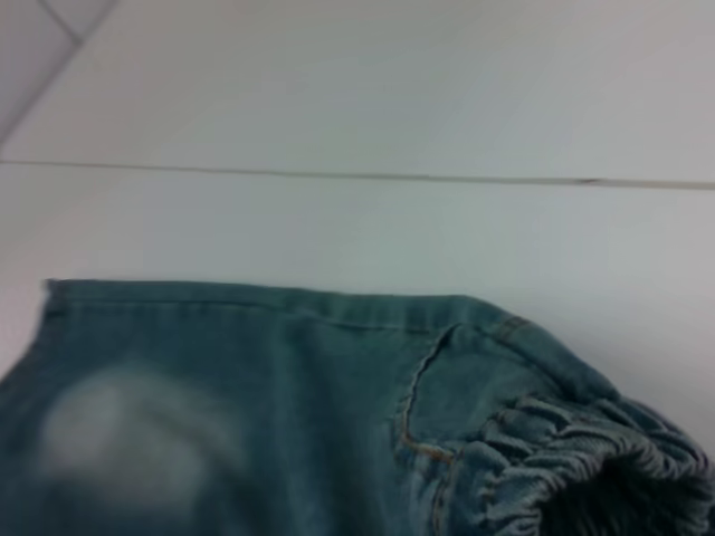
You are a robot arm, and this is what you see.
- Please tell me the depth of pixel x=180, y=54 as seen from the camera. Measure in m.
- About 0.749 m from the camera.
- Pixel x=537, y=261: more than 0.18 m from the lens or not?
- Yes.
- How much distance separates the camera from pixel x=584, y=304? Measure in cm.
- Looks like 33.6 cm.
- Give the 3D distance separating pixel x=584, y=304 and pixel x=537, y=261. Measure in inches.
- I'd say 1.5 in.
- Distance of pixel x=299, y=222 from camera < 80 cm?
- Yes.
